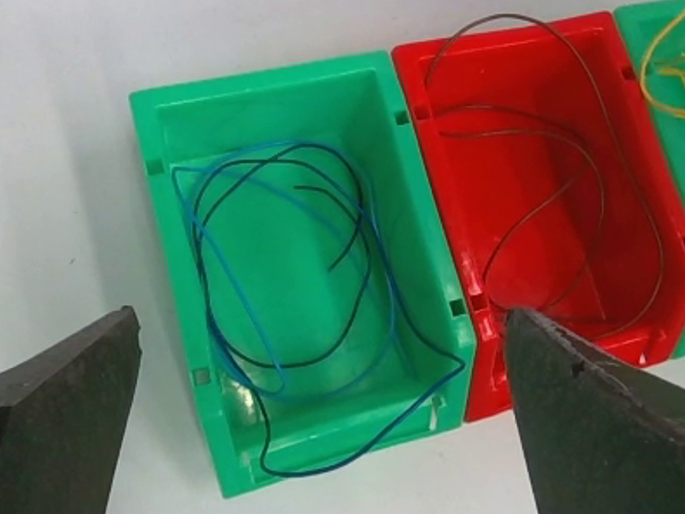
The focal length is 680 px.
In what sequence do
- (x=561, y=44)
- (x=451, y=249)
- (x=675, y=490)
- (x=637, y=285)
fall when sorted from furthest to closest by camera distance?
(x=637, y=285) → (x=561, y=44) → (x=451, y=249) → (x=675, y=490)

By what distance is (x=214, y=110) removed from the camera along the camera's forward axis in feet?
0.985

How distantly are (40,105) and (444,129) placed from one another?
0.223m

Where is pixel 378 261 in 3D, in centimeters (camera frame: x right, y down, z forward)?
(2.0, 0.2, 36.9)

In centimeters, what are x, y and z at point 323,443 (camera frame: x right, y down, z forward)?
(-0.9, 8.5, 31.0)

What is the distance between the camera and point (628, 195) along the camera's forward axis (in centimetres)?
34.6

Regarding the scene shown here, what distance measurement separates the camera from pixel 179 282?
281 millimetres

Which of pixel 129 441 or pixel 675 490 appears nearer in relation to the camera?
pixel 675 490

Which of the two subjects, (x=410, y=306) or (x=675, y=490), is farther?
(x=410, y=306)

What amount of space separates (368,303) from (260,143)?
0.335 feet

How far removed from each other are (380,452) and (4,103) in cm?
27.2

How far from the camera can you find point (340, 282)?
1.198 feet

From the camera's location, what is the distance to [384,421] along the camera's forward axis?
0.315m

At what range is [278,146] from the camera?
363mm

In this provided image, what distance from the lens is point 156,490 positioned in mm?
335

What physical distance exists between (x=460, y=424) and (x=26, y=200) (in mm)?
249

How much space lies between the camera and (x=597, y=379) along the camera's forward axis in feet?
0.335

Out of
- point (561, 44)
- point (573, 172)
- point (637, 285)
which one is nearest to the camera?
point (561, 44)

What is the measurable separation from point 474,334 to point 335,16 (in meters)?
0.211

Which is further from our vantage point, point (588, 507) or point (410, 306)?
point (410, 306)

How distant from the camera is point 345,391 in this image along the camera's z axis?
354 millimetres

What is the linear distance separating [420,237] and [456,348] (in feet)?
0.168

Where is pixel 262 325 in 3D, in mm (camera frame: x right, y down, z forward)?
(-42, 35, 353)
